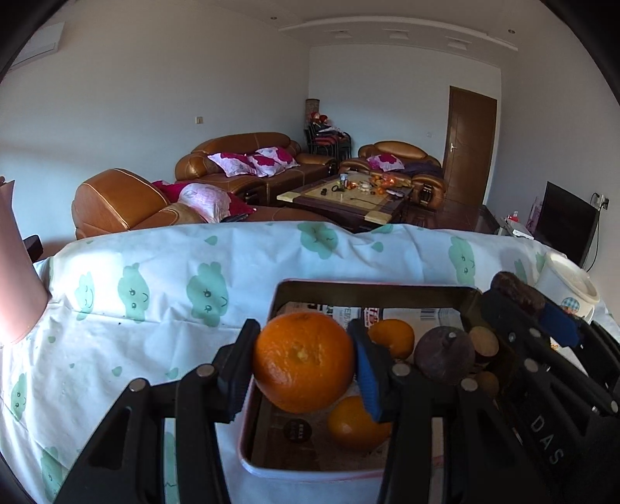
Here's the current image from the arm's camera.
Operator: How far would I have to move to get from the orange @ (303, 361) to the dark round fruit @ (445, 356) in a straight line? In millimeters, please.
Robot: approximately 114 millimeters
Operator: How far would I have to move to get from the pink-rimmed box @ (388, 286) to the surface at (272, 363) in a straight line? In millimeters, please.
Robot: approximately 143 millimeters
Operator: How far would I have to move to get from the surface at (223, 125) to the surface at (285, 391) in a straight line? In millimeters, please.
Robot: approximately 3199 millimeters
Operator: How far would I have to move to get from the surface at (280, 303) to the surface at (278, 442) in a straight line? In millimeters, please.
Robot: approximately 116 millimeters
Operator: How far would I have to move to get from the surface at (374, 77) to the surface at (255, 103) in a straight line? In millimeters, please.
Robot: approximately 2200 millimeters
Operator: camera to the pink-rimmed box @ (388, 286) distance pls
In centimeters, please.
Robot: approximately 19.7 centimeters
